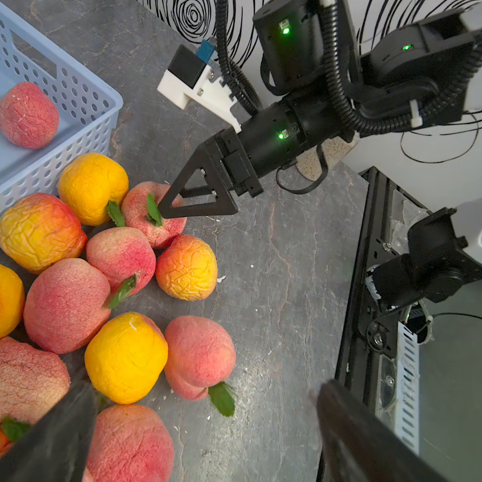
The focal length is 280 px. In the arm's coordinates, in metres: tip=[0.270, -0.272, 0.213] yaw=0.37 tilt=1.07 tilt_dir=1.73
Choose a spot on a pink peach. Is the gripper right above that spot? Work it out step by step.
Pink peach: pixel (131, 440)
Where the gripper would land: (132, 410)
Gap right in the image: about -0.001 m
Gap up in the image: about -0.018 m
Image right, in the arm's axes = (cos(yaw), sin(yaw)) = (cos(0.37), sin(0.37)) = (0.932, 0.362)
Image up, in the arm's axes = (-sin(yaw), cos(yaw)) = (-0.362, 0.932)
Move = gap right * image right + gap up * image up = -0.001 * (0.932, 0.362) + (-0.018) * (-0.362, 0.932) = (0.006, -0.017) m
New position = tip + move = (0.270, -0.272) + (0.006, -0.017) = (0.276, -0.289) m
Length of the move = sqrt(0.006^2 + (-0.017)^2) = 0.018 m
Lined up (within 0.02 m)? 0.018 < 0.02, so yes
